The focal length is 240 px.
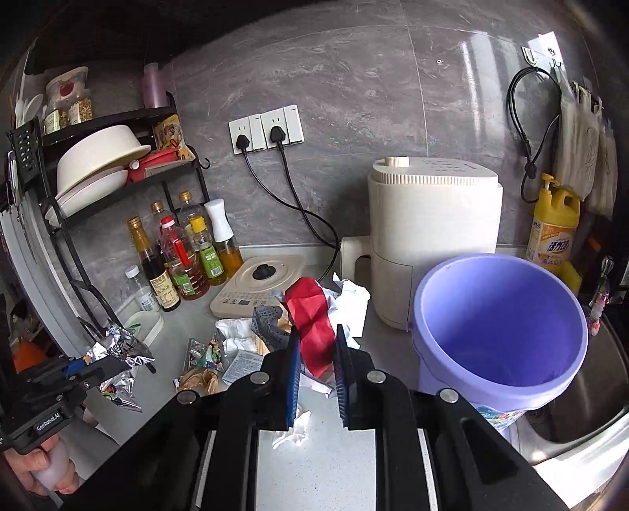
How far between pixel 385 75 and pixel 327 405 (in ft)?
1.939

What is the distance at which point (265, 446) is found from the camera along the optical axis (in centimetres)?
25.0

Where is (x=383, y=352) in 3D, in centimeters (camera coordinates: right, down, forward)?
(10.9, 13.1, 35.8)

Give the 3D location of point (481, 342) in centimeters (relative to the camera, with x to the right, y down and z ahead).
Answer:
(24.3, 10.5, 27.7)

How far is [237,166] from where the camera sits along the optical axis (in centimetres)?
54.1

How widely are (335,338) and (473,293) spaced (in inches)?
9.65

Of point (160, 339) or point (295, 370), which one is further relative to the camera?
point (160, 339)

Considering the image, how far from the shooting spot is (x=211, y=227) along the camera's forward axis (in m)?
0.587

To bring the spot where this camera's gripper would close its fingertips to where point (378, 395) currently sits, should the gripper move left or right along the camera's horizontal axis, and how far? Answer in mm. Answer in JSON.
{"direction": "right", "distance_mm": 21}

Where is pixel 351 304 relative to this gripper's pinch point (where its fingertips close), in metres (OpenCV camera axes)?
(0.021, -0.015, 0.015)

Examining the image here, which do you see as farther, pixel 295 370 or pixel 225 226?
pixel 225 226

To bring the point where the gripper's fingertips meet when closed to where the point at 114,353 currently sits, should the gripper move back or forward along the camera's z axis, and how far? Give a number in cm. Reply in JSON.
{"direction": "forward", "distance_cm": 2.1}

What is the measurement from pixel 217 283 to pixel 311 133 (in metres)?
0.441

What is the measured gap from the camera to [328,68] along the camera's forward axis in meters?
0.370

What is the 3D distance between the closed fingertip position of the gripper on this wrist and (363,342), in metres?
0.280

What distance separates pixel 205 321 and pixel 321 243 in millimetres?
334

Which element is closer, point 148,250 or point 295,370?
point 295,370

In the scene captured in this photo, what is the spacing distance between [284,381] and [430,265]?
0.912 feet

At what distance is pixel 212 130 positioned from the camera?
1.636 feet

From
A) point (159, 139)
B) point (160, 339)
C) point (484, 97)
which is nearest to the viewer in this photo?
point (484, 97)

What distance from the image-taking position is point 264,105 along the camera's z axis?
0.445 metres

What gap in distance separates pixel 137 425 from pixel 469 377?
18.52 inches

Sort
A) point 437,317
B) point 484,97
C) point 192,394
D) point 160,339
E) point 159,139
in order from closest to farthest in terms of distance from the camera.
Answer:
point 192,394 → point 437,317 → point 484,97 → point 160,339 → point 159,139

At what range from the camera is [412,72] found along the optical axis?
333 mm

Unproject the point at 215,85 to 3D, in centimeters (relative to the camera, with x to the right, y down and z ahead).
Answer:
(-24.3, -45.2, 42.8)

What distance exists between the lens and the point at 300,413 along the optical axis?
0.287 m

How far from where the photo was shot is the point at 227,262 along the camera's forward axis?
61.4 cm
